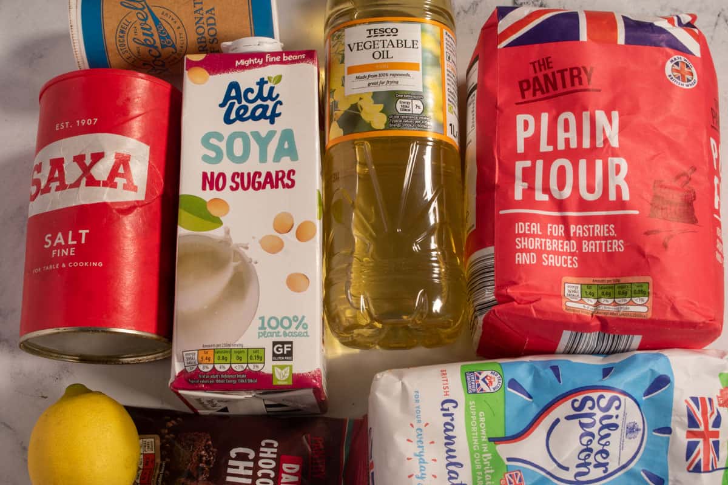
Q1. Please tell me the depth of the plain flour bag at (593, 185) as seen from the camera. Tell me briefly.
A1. Maybe 54.2 cm.

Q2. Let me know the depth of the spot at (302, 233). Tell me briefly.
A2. 55.0 cm from the camera.

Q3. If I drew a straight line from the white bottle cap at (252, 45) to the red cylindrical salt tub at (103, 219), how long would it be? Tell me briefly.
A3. Around 13.0 cm, point to point.

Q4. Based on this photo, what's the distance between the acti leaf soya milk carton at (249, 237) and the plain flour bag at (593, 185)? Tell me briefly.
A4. 18.9 cm

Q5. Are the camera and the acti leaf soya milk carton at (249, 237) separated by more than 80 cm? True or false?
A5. False

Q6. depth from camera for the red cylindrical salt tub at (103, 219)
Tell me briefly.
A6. 54.3 cm from the camera.

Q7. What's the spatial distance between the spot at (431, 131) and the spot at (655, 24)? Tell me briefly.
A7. About 13.9 cm, straight-line.

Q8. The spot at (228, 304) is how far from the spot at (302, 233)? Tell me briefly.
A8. Somewhere around 5.6 cm.

